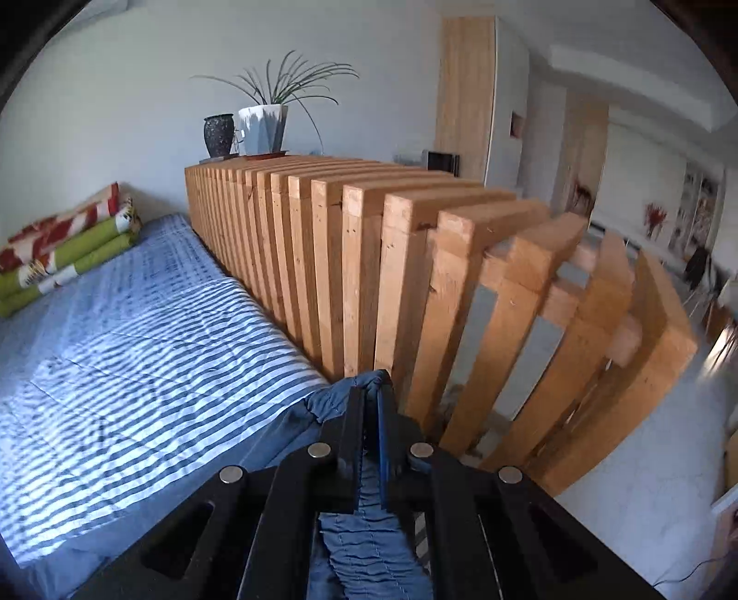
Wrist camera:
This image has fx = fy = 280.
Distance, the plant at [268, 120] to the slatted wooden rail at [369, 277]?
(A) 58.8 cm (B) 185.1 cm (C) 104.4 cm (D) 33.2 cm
A
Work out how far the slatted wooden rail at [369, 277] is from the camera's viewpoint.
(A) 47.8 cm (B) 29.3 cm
B
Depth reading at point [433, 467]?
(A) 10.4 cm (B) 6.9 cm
B
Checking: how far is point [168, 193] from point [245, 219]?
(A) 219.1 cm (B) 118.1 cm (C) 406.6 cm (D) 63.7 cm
B
